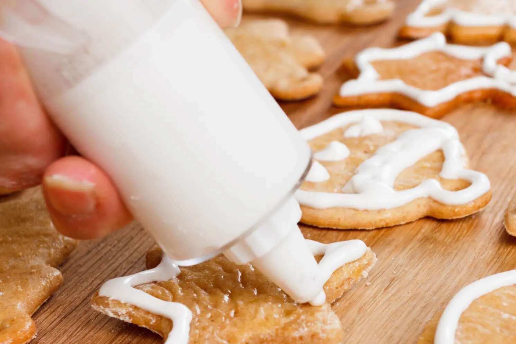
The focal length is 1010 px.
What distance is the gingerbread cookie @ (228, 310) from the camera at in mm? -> 254
